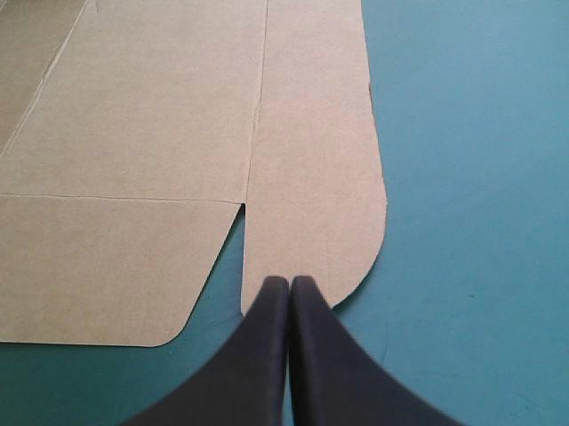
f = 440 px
So how far is point (x=564, y=358) from point (x=438, y=44)?
(A) 2367 mm
(B) 1165 mm
(C) 282 mm
(D) 573 mm

(C) 282 mm

So how far is point (x=402, y=392) from point (x=364, y=22)?
(A) 191 mm
(B) 414 mm
(C) 88 mm
(D) 40 mm

(B) 414 mm

So how far is point (x=85, y=408) from point (x=286, y=129)?
(A) 330 mm
(B) 154 mm
(C) 225 mm

(C) 225 mm

Tell me how far into the scene point (x=364, y=22) sits, measured from the camera.
(A) 291 mm
(B) 429 mm

(B) 429 mm

